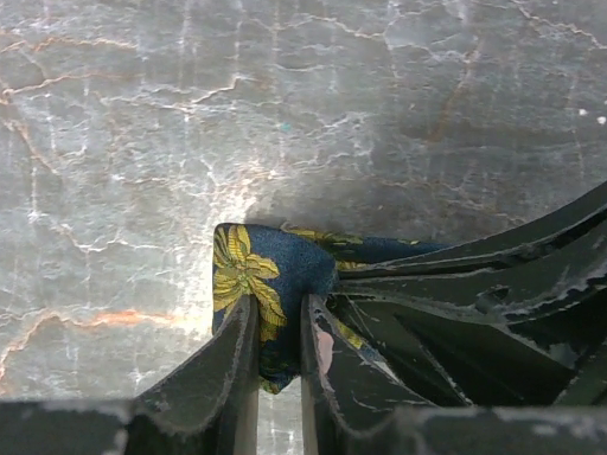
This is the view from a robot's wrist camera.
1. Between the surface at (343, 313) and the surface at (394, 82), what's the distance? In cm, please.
8.9 centimeters.
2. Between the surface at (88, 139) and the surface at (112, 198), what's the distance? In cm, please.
2.5 centimeters.
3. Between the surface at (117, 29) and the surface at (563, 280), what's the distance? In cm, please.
17.9 centimeters.
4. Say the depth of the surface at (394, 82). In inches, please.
7.6 inches.
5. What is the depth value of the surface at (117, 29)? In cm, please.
19.9 centimeters.
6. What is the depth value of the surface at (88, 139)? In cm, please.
20.3 centimeters.
